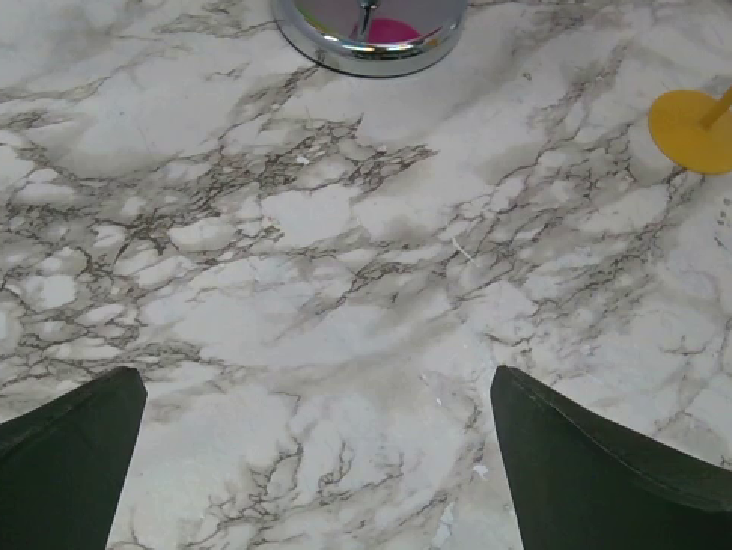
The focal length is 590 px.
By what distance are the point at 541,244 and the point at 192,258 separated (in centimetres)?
22.3

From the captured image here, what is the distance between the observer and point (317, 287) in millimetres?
358

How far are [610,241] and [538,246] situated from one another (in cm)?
5.1

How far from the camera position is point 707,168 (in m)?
0.433

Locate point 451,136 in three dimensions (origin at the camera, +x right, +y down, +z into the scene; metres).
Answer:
(0.059, -0.096, 0.419)

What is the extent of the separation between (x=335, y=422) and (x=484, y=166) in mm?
204

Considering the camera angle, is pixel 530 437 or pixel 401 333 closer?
pixel 530 437

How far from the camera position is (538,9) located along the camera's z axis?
0.484 meters

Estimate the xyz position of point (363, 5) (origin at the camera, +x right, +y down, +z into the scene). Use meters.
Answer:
(-0.002, -0.194, 0.433)

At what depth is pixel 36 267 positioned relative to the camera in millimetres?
341

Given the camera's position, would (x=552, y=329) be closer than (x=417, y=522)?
No

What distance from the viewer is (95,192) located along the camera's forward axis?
367 mm

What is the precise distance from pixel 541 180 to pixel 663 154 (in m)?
0.099

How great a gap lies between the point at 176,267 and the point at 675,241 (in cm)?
32.7

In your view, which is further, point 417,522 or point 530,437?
point 417,522

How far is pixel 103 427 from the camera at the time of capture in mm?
121

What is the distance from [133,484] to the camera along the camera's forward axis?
0.297m

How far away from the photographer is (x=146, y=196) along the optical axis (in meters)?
0.370

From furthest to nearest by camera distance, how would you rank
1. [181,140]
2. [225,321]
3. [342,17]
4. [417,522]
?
[342,17]
[181,140]
[225,321]
[417,522]

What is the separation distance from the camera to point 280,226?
372 mm

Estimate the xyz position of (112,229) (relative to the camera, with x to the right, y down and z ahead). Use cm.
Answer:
(-15.6, -2.8, 35.7)

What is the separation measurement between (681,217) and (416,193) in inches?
7.28

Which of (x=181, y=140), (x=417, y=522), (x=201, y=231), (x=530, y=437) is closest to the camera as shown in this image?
(x=530, y=437)
